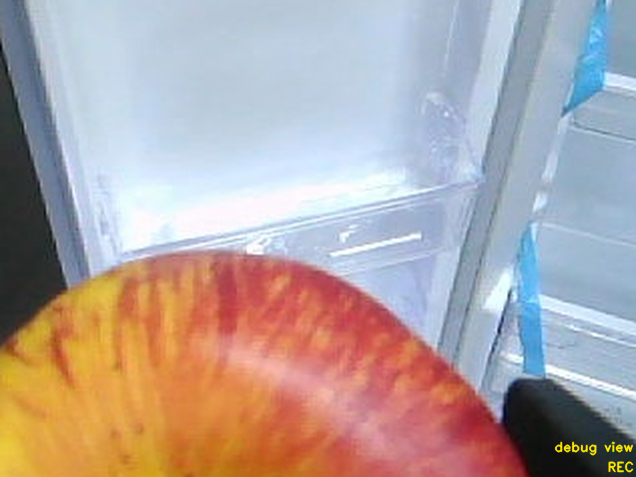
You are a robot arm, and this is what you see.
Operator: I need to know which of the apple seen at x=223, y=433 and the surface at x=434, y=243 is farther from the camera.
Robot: The surface at x=434, y=243
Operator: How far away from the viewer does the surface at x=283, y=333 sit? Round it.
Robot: About 10 centimetres
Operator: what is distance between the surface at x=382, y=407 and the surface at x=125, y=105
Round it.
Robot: About 59 centimetres
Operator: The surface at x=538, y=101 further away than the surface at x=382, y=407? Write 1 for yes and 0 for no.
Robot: 1
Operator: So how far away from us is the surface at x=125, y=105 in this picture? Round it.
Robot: About 66 centimetres
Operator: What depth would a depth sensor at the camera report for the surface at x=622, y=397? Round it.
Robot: About 123 centimetres
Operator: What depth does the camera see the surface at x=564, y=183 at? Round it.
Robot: About 146 centimetres
